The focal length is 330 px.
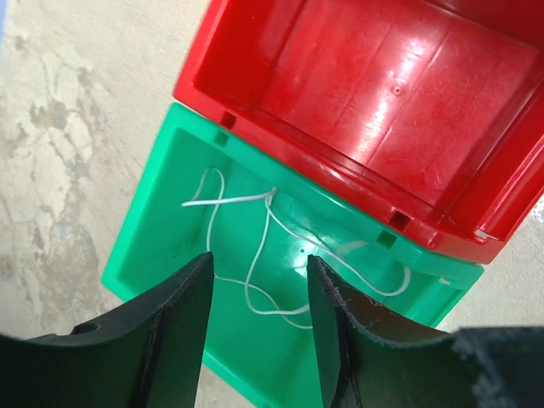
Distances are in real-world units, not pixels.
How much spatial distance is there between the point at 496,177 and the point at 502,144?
0.031 meters

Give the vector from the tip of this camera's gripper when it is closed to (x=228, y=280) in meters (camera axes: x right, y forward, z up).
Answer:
(-0.029, 0.100, -0.031)

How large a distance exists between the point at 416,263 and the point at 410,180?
7.9 centimetres

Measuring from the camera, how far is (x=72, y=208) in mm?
307

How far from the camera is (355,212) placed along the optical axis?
14.3 cm

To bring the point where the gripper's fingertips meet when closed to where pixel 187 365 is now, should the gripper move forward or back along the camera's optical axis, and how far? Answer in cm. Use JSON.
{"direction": "back", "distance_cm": 4.5}

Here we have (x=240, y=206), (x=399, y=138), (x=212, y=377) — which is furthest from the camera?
(x=212, y=377)

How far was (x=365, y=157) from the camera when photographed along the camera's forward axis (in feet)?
0.691

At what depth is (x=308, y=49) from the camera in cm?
21.2

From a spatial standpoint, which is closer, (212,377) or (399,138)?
(399,138)

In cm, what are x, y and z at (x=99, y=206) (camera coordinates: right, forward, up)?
(-16.0, 29.6, 0.1)

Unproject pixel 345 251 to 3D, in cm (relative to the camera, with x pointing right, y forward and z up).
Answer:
(4.6, 22.6, -3.0)

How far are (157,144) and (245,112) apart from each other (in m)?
0.049

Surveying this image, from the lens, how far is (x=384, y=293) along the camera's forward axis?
0.215 metres

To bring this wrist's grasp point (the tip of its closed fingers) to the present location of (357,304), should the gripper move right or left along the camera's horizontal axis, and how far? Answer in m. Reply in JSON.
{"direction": "right", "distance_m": 0.030}

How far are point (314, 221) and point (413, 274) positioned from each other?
72 mm

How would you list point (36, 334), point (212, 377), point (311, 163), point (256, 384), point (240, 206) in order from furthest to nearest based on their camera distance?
point (36, 334), point (212, 377), point (240, 206), point (256, 384), point (311, 163)

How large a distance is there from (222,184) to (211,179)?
0.050 ft

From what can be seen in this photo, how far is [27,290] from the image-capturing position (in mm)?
347

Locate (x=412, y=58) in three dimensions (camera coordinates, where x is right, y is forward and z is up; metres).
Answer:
(0.080, 0.195, 0.088)

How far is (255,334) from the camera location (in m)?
0.212

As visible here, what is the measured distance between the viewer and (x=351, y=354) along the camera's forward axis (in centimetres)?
6.4

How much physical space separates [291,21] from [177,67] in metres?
0.096

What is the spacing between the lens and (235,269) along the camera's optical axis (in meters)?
0.254

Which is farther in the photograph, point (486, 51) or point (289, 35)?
point (289, 35)

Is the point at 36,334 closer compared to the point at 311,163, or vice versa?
the point at 311,163

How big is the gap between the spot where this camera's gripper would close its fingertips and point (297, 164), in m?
0.047
